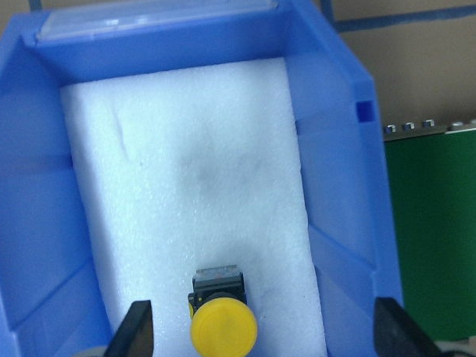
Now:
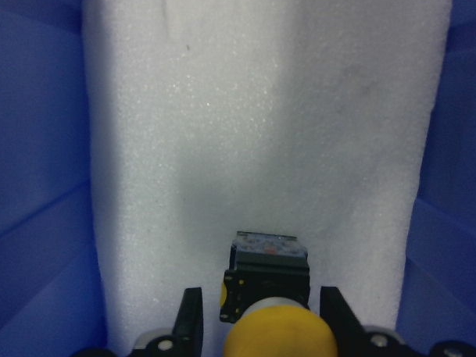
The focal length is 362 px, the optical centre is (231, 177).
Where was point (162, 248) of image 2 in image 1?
[150, 294]
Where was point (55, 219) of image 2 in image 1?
[77, 287]
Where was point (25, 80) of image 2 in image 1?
[49, 209]
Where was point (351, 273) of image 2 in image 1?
[279, 284]
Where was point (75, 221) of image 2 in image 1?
[89, 287]
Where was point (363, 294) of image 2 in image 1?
[291, 296]
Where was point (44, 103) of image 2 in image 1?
[61, 218]
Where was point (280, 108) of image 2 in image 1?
[206, 187]
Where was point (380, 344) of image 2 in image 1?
on the gripper
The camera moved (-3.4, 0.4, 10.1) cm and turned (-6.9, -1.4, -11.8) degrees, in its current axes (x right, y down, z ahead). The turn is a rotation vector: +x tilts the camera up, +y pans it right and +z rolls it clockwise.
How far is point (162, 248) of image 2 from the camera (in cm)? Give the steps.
In image 1: (150, 294)
Lens distortion: small
Corrected for the turn = (150, 294) rotated by (6.9, 1.4, 11.8) degrees = (144, 230)
Disparity in x = 144 - 162 = -18 px
Pixels from centre = 144 - 231 = -87 px
Depth = (focal length * move right - pixels from centre * move ahead) / disparity = (362 * (-3.4) - (-87) * 10.1) / (-18) = (-1230.8 - (-878.7)) / (-18) = -352.1 / (-18) = 19.6 cm
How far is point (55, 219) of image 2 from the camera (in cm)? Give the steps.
In image 1: (77, 287)
Lens distortion: small
Corrected for the turn = (77, 287) rotated by (6.9, 1.4, 11.8) degrees = (77, 209)
Disparity in x = 77 - 55 = 22 px
Pixels from centre = 77 - 231 = -154 px
Depth = (focal length * move right - pixels from centre * move ahead) / disparity = (362 * (-3.4) - (-154) * 10.1) / 22 = (-1230.8 - (-1555.4)) / 22 = 324.6 / 22 = 14.8 cm
